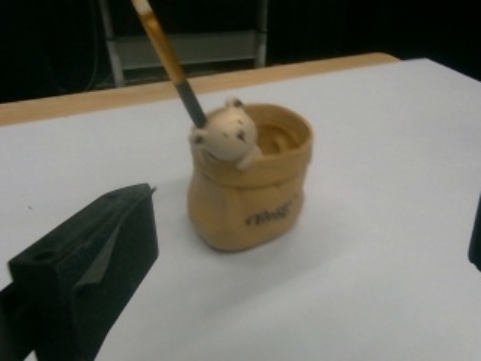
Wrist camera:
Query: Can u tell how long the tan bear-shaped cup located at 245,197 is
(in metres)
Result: It's 0.104 metres long.
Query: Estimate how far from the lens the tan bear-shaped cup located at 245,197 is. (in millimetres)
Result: About 195 millimetres.
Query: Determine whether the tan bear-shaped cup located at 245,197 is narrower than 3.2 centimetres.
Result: no
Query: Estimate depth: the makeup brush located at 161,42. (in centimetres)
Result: 15.3 centimetres from the camera.
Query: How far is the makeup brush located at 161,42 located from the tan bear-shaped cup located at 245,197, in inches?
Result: 3.7 inches
